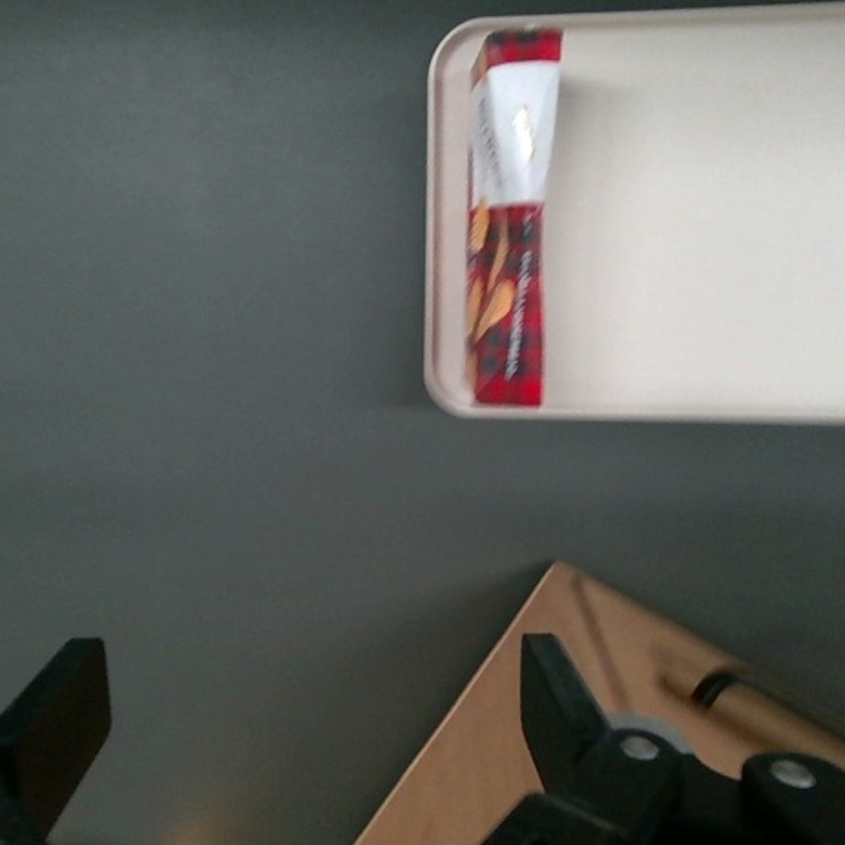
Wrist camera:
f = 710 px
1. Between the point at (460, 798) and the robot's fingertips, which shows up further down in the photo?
The point at (460, 798).
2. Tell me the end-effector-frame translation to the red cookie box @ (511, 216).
Right: 9.9 centimetres, up: 12.4 centimetres and forward: 25.8 centimetres.
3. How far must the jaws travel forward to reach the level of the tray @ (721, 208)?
33.6 centimetres.
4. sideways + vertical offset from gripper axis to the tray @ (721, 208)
Right: 25.7 centimetres and up: 13.8 centimetres.
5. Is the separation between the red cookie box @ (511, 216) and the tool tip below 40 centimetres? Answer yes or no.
Yes.
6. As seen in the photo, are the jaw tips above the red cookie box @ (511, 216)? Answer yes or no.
No.
